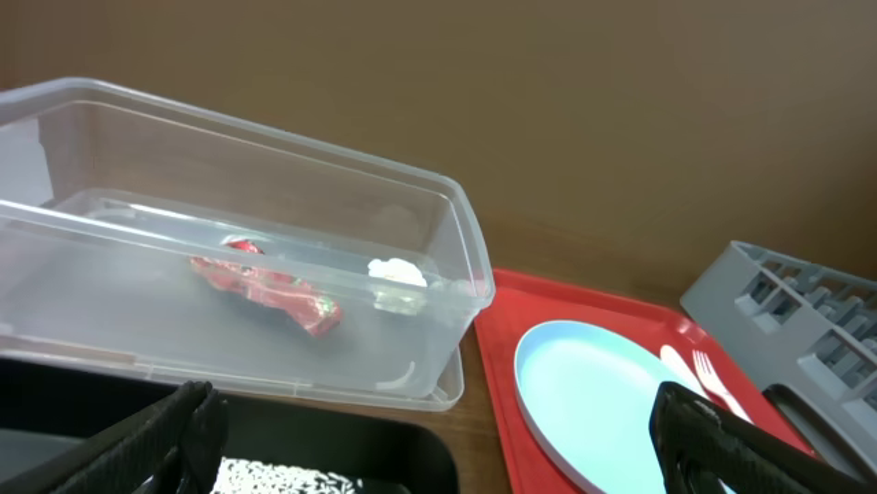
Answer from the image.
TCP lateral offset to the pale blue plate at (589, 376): 13.2 centimetres right.
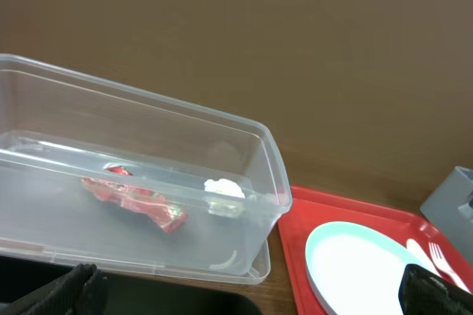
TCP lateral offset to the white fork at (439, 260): 26.9 centimetres right.
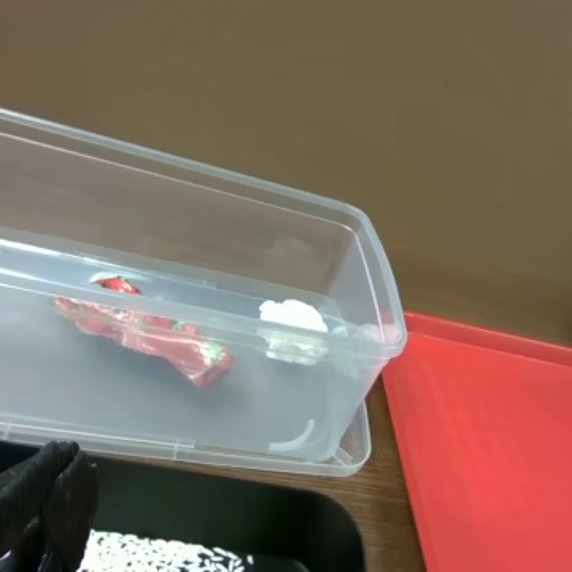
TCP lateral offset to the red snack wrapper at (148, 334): 8.8 centimetres left.
